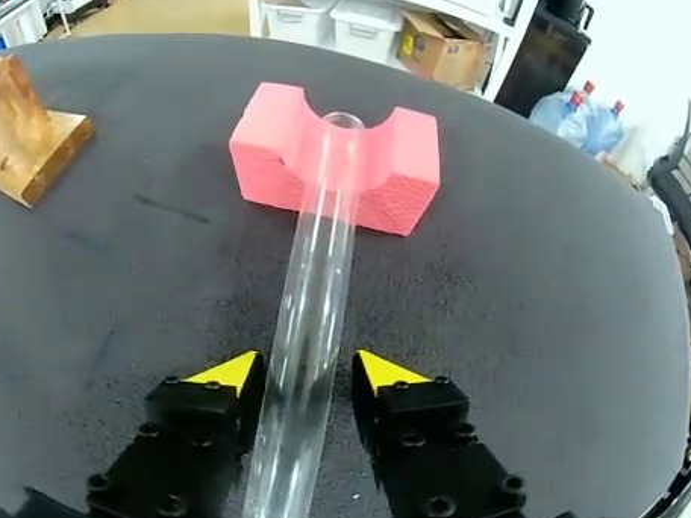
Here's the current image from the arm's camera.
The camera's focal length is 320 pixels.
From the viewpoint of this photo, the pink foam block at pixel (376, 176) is 13 cm away.
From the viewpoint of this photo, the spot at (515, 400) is 12 cm away.
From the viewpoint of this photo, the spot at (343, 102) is 19 cm away.
